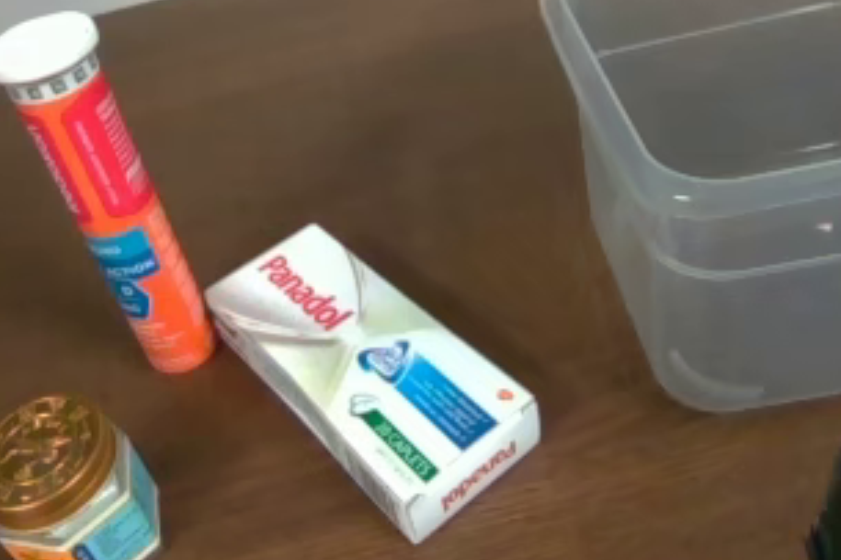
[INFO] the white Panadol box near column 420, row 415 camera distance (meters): 0.27
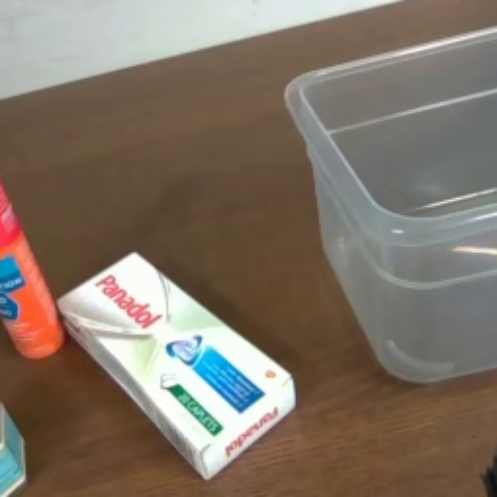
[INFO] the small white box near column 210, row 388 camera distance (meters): 0.27
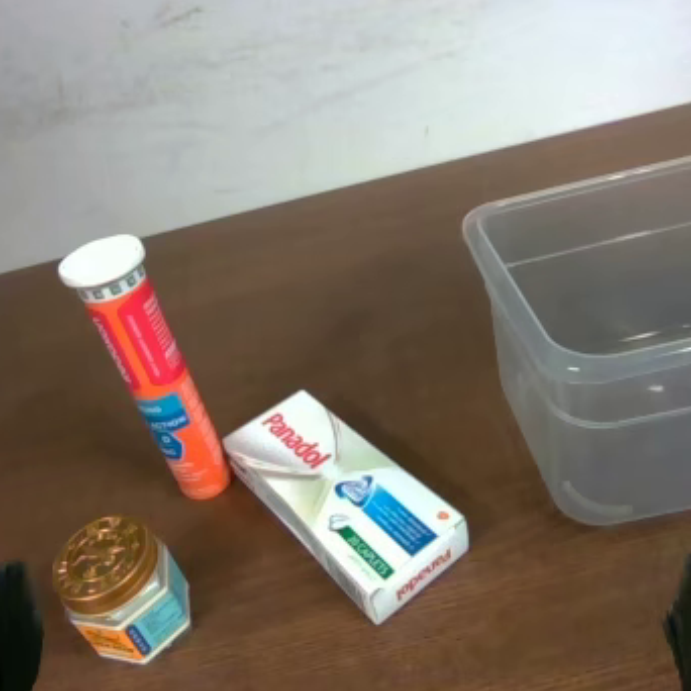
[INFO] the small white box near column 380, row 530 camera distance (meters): 0.27
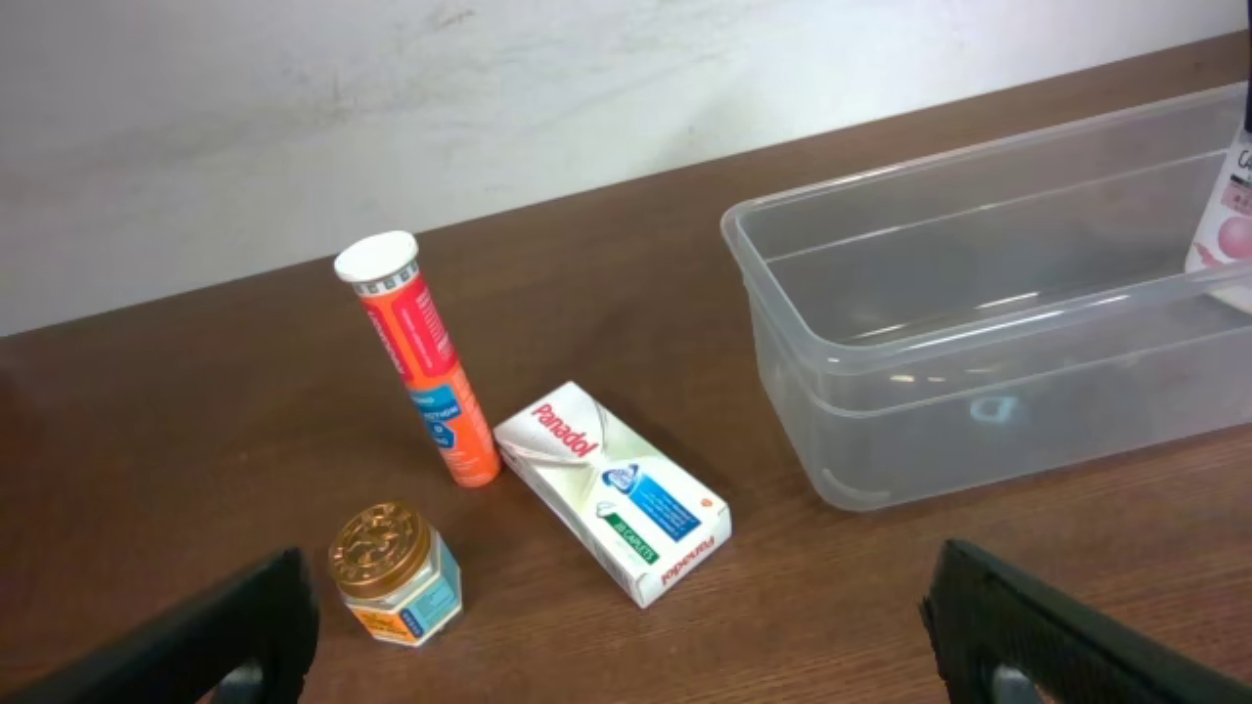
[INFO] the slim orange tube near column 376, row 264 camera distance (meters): 0.26
